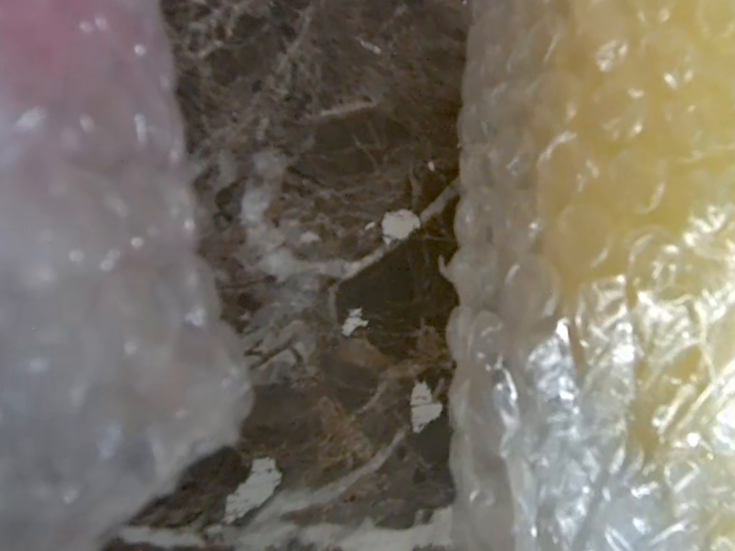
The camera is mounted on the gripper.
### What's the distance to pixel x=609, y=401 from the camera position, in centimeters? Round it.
Looks like 10 cm.

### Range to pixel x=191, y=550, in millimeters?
Pixel x=191, y=550 sits about 136 mm away.

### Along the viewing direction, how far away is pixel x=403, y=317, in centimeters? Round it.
Its depth is about 15 cm.

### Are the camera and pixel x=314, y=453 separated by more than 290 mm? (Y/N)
N

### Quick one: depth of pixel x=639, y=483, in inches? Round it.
Roughly 4 in.

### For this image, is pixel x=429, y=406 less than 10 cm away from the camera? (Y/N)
N

